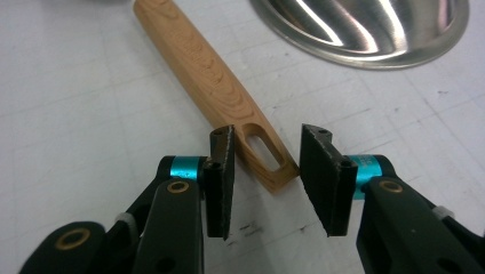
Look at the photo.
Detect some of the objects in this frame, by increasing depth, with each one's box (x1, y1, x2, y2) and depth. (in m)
1. wooden handle: [134, 0, 299, 192], 0.114 m
2. shiny metal bowl: [252, 0, 469, 70], 0.142 m

